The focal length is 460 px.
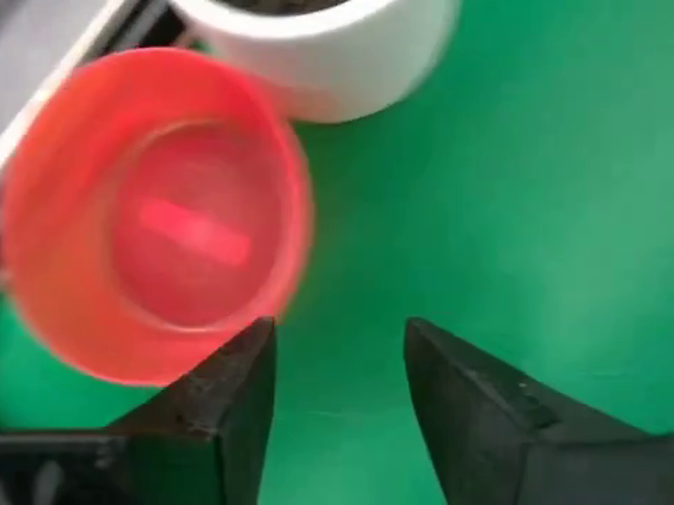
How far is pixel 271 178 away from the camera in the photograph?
197 millimetres

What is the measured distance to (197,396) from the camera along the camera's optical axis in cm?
6.6

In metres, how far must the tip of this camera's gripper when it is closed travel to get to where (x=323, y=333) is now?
0.09

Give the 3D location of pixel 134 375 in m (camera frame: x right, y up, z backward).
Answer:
(-0.076, -0.046, -0.164)

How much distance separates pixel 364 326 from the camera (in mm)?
196

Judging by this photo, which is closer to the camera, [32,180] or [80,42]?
[32,180]

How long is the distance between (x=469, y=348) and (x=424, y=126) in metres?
0.13

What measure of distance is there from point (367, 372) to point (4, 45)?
0.25 m

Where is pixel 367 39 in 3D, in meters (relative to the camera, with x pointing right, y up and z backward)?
(0.009, 0.062, -0.134)

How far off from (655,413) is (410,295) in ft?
0.33

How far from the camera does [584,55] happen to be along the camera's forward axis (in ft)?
0.62

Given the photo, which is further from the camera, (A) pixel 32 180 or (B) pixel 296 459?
(B) pixel 296 459

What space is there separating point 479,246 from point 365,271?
4.7cm

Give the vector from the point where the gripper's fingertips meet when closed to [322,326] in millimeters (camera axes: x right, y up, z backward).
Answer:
(-8, -12, -89)

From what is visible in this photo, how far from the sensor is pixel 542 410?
6.5 cm

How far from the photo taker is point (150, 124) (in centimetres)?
19.3

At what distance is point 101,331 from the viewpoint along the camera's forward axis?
0.594 feet

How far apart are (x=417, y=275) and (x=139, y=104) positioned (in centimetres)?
13.6

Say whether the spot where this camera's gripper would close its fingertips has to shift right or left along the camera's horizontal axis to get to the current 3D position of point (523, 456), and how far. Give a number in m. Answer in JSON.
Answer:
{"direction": "right", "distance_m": 0.023}

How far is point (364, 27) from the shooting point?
0.13 m

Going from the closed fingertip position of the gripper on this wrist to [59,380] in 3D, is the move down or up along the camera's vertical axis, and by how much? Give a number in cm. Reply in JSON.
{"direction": "down", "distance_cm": 4.5}

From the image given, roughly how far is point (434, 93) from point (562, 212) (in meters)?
0.07

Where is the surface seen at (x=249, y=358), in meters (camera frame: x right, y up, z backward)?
(-0.016, -0.019, -0.080)

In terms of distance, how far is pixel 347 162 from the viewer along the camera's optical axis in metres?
0.20

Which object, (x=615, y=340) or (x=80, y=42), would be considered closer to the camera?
(x=615, y=340)
